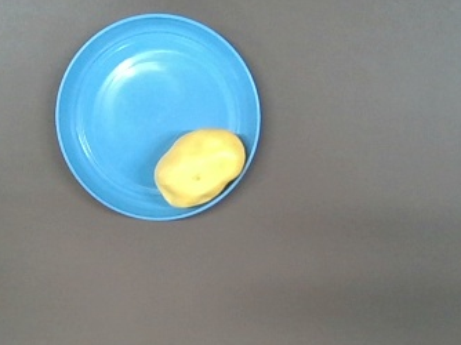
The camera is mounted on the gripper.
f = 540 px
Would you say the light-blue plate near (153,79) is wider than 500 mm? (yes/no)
no
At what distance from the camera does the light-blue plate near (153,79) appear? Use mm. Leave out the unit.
531
